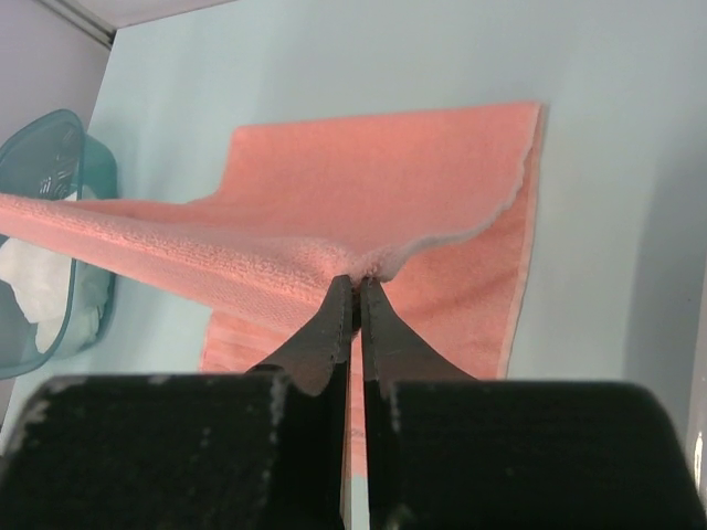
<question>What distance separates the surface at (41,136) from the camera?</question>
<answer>0.54 m</answer>
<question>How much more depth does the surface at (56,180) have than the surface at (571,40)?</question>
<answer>0.23 m</answer>
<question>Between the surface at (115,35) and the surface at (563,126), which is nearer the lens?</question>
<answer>The surface at (563,126)</answer>
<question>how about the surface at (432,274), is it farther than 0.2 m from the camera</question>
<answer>Yes</answer>
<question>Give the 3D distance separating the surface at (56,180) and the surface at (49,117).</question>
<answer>0.09 m</answer>
